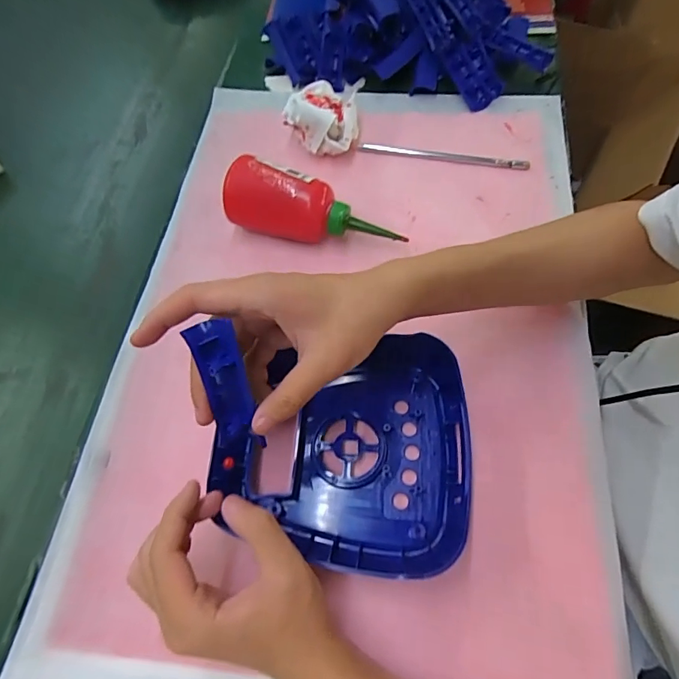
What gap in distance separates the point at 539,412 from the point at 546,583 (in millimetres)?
124

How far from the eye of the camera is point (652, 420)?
1.332ft

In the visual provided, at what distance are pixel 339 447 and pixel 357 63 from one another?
44.2cm

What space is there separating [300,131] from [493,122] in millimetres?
214

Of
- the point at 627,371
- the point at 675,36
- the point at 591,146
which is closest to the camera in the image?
the point at 627,371

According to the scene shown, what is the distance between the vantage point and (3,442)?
0.39 meters

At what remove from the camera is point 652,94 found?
106.8cm

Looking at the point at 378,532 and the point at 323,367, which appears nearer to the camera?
the point at 323,367

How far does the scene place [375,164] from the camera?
1.616ft

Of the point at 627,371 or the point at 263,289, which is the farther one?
the point at 627,371

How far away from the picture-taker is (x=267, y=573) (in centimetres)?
24.0

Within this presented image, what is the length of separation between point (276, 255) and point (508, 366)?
0.23 m

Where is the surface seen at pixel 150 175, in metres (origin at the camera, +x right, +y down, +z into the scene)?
(-0.220, -0.191, 0.541)

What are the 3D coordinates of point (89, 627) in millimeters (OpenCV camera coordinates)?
(-170, 196, 316)

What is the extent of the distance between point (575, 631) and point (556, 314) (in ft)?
0.76

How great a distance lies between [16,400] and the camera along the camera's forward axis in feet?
1.34

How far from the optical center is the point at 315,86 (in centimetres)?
47.6

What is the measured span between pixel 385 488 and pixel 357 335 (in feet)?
0.43

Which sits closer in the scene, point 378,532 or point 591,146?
point 378,532

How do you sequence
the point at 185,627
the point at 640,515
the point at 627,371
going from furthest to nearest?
the point at 627,371, the point at 640,515, the point at 185,627

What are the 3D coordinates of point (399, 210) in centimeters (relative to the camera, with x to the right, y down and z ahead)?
(6.0, -12.9, 46.5)

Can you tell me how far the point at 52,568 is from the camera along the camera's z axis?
13.14 inches

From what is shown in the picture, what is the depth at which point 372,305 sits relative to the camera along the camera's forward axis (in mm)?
274
